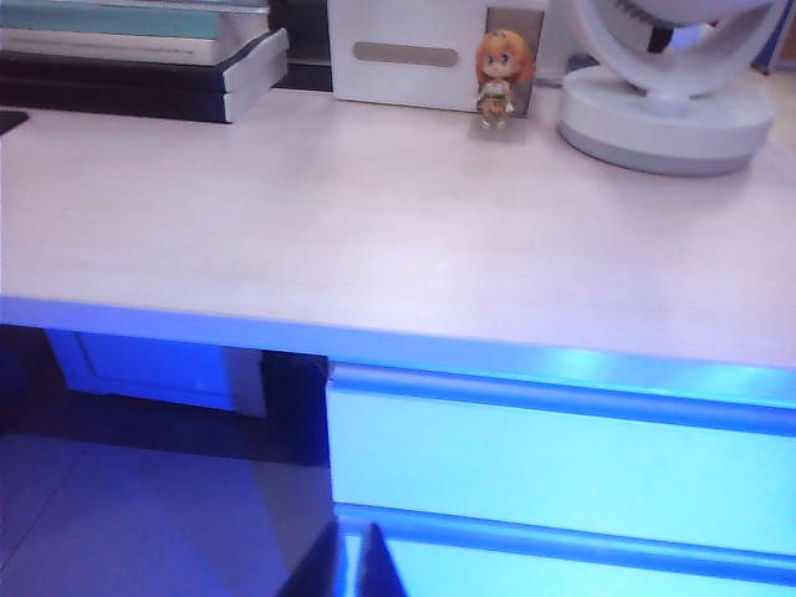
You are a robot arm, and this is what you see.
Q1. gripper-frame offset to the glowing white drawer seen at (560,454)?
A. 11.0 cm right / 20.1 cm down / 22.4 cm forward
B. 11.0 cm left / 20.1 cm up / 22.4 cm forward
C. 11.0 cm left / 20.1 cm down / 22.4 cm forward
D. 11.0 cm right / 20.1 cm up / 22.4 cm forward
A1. A

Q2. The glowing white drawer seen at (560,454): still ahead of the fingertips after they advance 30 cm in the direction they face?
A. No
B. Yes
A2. A

